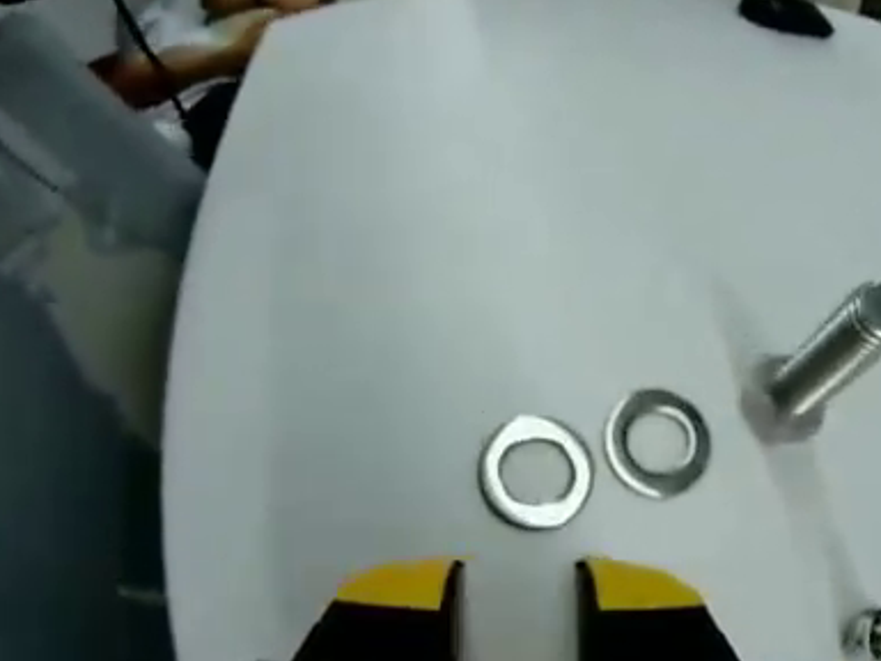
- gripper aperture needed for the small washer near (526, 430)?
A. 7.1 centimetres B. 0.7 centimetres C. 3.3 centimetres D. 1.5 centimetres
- C
